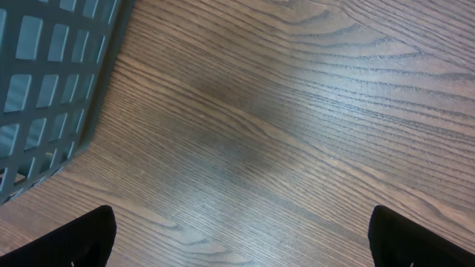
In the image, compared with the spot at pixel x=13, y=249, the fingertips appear higher.
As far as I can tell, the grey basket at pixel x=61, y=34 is 16.5 centimetres from the camera.
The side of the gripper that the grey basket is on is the left.
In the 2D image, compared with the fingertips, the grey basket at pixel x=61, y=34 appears higher.
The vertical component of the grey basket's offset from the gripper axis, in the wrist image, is 6.2 centimetres up.
